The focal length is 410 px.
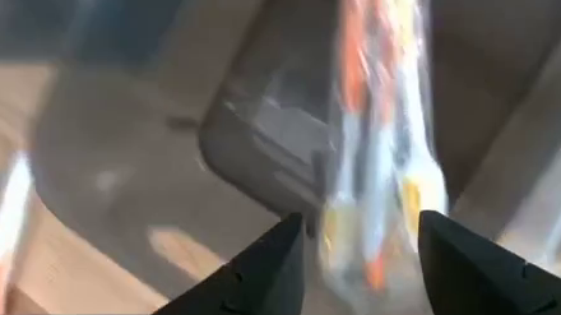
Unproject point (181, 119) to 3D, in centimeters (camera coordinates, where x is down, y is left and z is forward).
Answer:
(-1.9, 4.8, 20.9)

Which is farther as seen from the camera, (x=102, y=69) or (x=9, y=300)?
(x=9, y=300)

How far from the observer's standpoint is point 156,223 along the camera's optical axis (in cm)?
21.9

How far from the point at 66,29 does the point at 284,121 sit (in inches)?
4.99

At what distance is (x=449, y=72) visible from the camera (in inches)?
6.58

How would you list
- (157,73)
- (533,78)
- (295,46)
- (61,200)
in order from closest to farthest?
(533,78) < (295,46) < (157,73) < (61,200)

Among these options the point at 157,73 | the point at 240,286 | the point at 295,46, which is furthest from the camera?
the point at 157,73

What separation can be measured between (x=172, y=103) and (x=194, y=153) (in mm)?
27

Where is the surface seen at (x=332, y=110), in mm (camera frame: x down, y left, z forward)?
(-21, -24, 185)

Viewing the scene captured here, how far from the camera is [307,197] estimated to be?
0.630 ft

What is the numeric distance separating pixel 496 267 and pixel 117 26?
207 mm

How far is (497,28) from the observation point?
0.160 meters

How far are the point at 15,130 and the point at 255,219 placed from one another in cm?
14.5

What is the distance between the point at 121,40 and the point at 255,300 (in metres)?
0.189

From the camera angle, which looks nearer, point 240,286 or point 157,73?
point 240,286

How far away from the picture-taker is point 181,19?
0.671ft

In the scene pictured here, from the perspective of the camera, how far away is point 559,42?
152 millimetres

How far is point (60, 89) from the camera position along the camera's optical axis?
230 millimetres

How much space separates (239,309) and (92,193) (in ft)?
0.634

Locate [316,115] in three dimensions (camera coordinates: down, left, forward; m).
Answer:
(-0.019, -0.017, 0.187)

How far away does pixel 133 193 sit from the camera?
0.221 m

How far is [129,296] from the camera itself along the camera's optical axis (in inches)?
8.97
